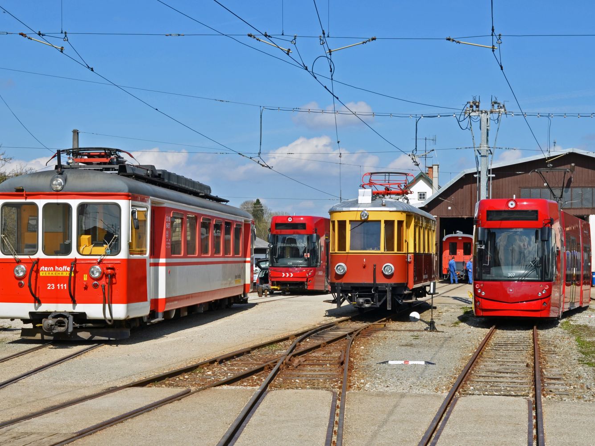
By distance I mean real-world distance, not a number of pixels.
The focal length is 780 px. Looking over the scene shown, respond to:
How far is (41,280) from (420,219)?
10.4m

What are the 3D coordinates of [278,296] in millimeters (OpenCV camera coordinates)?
(-738, 2907, 30730)

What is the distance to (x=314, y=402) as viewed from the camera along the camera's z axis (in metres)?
8.74

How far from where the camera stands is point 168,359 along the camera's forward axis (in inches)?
489

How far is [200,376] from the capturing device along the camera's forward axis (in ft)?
34.9

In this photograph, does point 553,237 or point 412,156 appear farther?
point 412,156

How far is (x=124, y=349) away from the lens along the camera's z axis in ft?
44.7

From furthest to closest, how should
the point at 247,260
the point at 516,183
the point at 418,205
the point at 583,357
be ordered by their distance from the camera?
the point at 418,205
the point at 516,183
the point at 247,260
the point at 583,357

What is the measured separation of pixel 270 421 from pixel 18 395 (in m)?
3.42

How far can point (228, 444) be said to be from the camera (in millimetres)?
6785

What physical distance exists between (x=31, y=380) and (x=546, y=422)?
6494 millimetres

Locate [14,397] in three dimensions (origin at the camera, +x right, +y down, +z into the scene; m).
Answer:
(-3.32, 2.05, 9.15)

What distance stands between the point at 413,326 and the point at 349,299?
68.2 inches

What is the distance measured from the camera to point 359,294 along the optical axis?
61.5ft

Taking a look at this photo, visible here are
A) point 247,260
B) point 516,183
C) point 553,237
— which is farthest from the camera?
point 516,183

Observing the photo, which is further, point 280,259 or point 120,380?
point 280,259

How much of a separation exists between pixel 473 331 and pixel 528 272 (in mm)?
1745

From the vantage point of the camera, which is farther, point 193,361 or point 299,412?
point 193,361

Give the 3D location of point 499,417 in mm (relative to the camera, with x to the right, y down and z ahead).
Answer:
(2079, 1999, 8048)

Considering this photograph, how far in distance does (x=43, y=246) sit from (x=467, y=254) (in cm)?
3786

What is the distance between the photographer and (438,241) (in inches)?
2048

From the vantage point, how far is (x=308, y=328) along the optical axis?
17237mm

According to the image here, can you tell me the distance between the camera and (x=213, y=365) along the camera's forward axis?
11569mm
